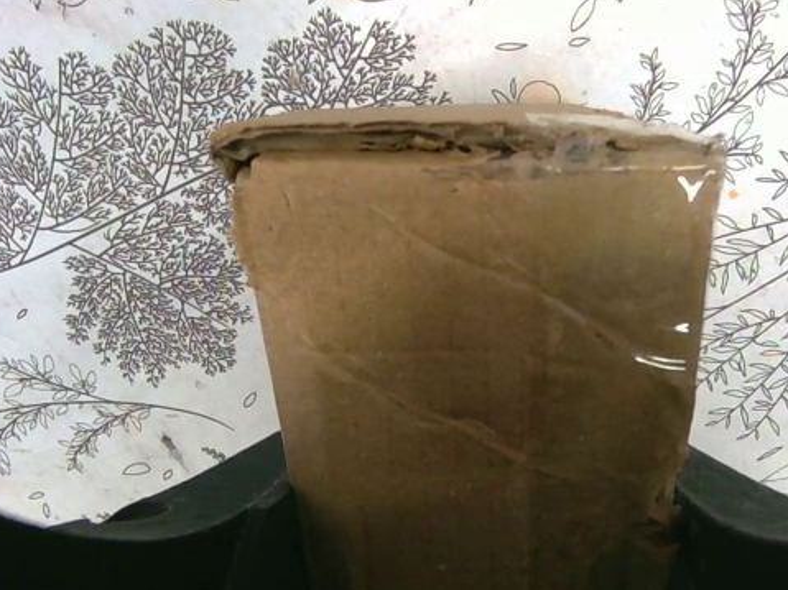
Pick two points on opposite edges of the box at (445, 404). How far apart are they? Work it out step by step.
Actual size ≈ 5.2 cm
Opposite edges: (278, 404), (691, 404)
Size in pixels = 691 − 278 = 413 px
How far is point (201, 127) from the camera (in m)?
0.156
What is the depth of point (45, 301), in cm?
17.2
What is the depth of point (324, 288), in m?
0.073
